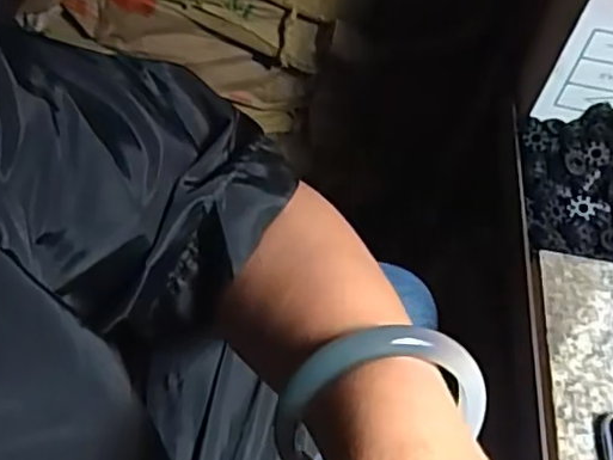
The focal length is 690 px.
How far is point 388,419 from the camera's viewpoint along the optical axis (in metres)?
0.19

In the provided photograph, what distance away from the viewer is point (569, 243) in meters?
0.52

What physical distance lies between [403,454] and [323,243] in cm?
10.1

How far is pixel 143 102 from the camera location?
29.7 cm

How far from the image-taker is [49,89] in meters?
0.25

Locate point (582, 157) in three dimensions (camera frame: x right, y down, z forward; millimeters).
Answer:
(220, -60, 549)

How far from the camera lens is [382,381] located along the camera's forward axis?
20.8cm

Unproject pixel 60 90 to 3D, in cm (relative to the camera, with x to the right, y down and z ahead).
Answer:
(-9.5, -5.4, 25.9)

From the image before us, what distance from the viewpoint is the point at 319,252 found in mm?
265

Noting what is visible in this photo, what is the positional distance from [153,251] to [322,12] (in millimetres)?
887

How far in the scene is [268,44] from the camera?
3.961ft

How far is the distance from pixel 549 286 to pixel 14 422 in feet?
1.19

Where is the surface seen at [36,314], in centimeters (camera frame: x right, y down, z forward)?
(-9.5, 2.9, 24.5)

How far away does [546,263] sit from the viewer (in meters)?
0.50

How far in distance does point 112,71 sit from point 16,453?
154 mm

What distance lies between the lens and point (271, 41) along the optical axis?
1.20 metres
